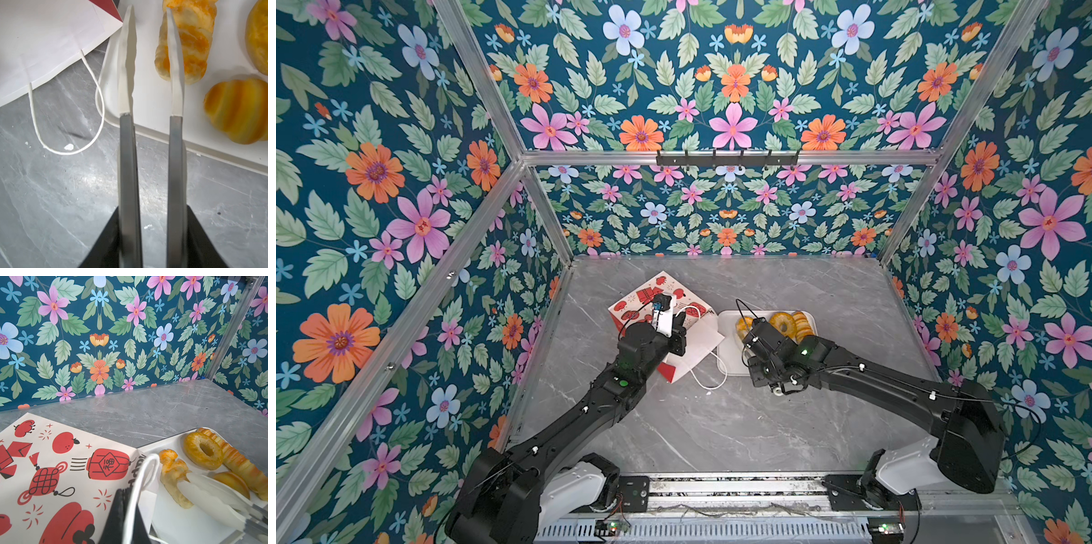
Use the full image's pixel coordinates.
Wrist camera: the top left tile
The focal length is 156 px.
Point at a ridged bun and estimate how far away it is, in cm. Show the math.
Pixel: (247, 111)
Opposite edges: (240, 79), (253, 142)
Size in pixels = √((253 − 240)² + (142 − 79)²) = 64 px
Physical size ≈ 6.5 cm
Depth = focal length × physical size ÷ size in pixels = 156 × 6.5 ÷ 64 = 15.8 cm
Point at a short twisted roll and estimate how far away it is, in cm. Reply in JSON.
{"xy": [191, 37], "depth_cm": 15.6}
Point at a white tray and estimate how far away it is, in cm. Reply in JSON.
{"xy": [151, 104], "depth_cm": 20.7}
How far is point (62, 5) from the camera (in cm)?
21.1
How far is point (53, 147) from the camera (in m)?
0.22
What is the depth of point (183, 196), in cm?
7.5
